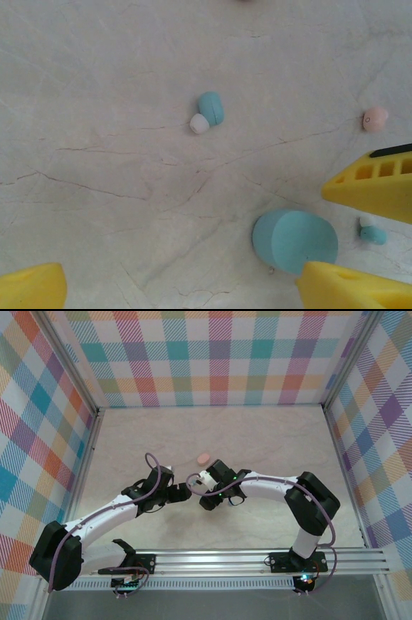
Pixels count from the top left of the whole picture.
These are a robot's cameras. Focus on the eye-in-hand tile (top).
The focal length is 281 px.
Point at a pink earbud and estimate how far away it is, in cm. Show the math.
Position in the image: (374, 118)
Edge pixels: (368, 132), (378, 106)
Size in the image = √((378 − 368)² + (132 − 106)²) = 28 px
Physical size ≈ 2.3 cm
Distance from the camera = focal length × physical size ÷ size in the image = 281 × 2.3 ÷ 28 = 23.1 cm
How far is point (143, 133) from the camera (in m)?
0.166
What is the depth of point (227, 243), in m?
0.185
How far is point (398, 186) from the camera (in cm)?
15.1
